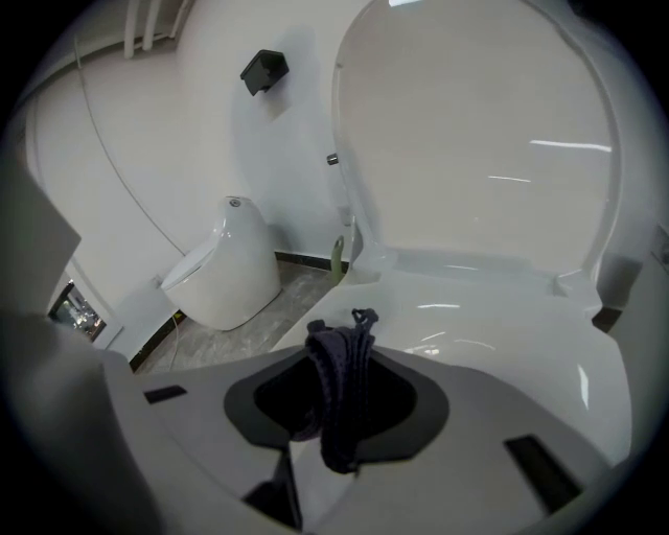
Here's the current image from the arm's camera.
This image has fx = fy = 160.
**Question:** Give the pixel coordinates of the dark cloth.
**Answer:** (337, 389)

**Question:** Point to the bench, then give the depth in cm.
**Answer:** Not visible.

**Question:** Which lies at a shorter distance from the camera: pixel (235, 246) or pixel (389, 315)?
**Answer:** Pixel (389, 315).

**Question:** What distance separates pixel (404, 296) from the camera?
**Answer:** Approx. 14.9 centimetres.

